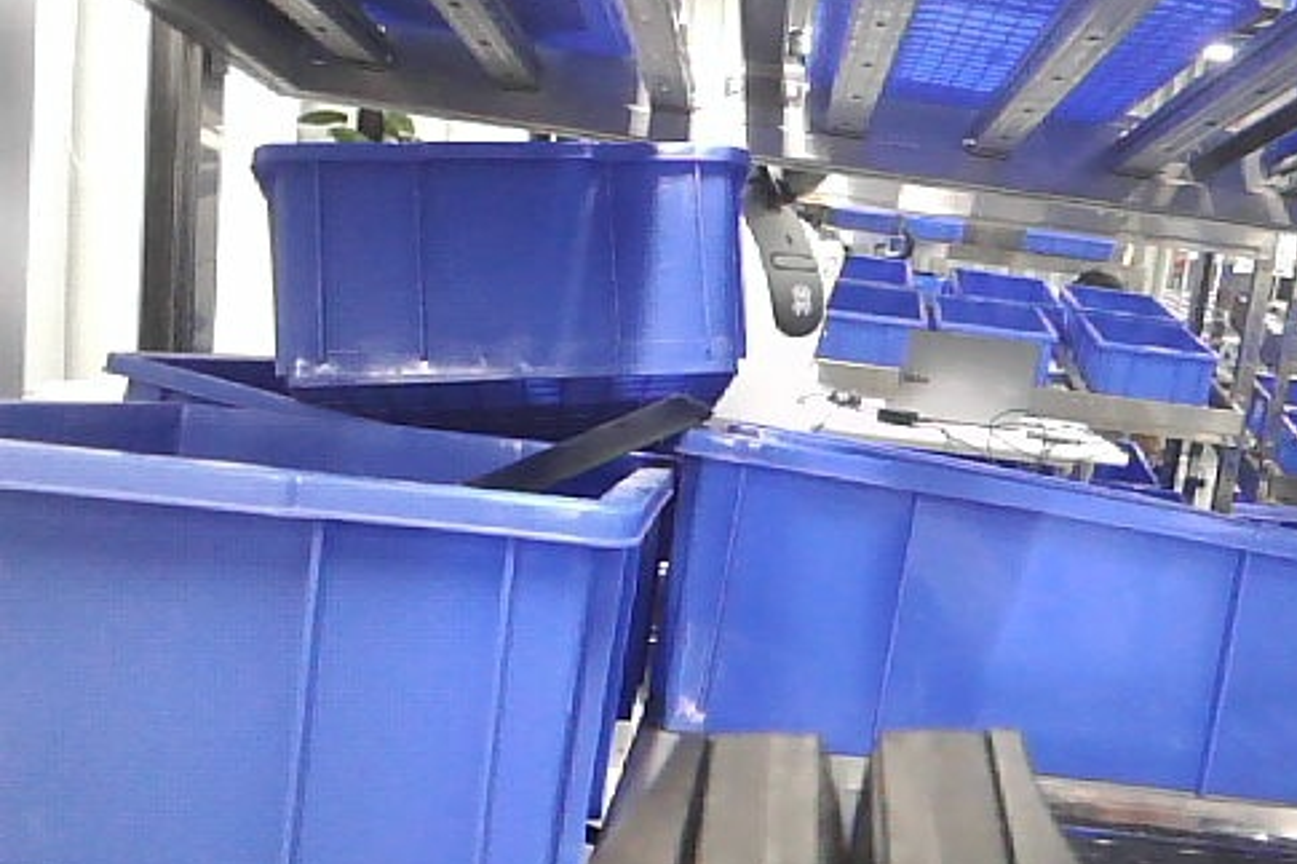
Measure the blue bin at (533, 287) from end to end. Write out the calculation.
Actual size ≈ 33.0 cm
Opposite edges: (276, 287), (739, 287)
Apparent size = 739 - 276 = 463 px
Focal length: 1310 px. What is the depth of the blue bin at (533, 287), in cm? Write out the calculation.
Depth = focal length * actual size / apparent size = 1310 * 33.0 / 463 = 93.4 cm
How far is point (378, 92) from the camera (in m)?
1.257
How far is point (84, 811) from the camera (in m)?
0.479
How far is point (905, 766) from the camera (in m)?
0.107
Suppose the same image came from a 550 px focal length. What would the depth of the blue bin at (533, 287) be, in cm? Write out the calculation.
Depth = focal length * actual size / apparent size = 550 * 33.0 / 463 = 39.2 cm
